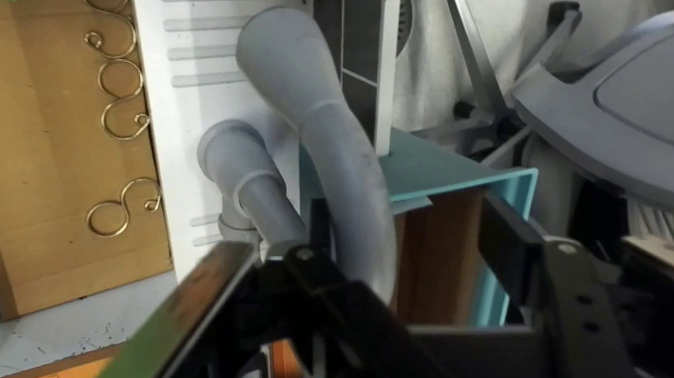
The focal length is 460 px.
- camera depth of the ledge at (216, 11): 31.3 centimeters
- depth of the basin at (77, 326): 43.3 centimeters
- distance from camera to point (547, 303): 10.3 centimeters
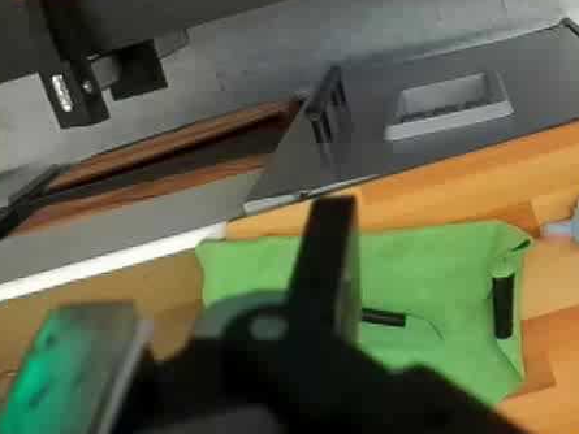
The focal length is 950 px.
- camera depth of point (176, 122): 131.8 centimeters
- depth of point (348, 40): 124.8 centimeters
- distance from camera to point (128, 13): 53.8 centimeters
